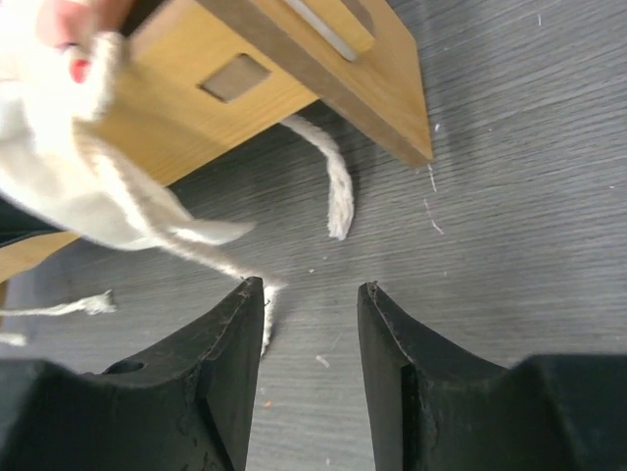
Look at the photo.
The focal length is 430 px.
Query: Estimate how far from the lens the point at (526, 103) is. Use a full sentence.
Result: Along the camera's viewing axis, the point at (526, 103) is 18.8 cm out.
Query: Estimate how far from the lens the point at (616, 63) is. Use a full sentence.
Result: Along the camera's viewing axis, the point at (616, 63) is 16.9 cm out.
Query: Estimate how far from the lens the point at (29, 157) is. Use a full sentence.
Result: Along the camera's viewing axis, the point at (29, 157) is 15.3 cm out.
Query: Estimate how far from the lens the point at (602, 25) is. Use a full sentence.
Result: Along the camera's viewing axis, the point at (602, 25) is 17.4 cm out.
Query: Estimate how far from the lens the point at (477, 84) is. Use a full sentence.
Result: Along the camera's viewing axis, the point at (477, 84) is 20.3 cm out.
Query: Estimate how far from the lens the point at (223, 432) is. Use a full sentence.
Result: Along the camera's viewing axis, the point at (223, 432) is 8.6 cm out.
